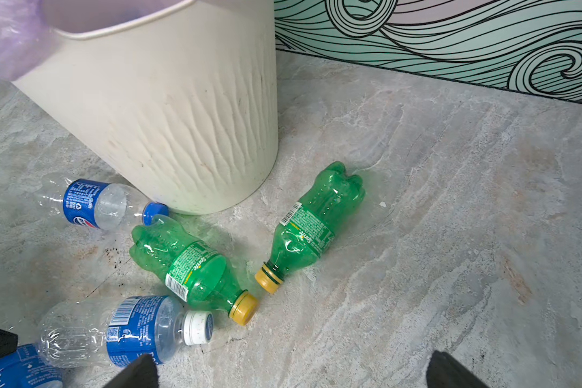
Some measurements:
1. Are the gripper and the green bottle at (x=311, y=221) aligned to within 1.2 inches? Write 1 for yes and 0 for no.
0
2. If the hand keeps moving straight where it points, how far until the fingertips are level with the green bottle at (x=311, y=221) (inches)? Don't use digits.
Eight inches.
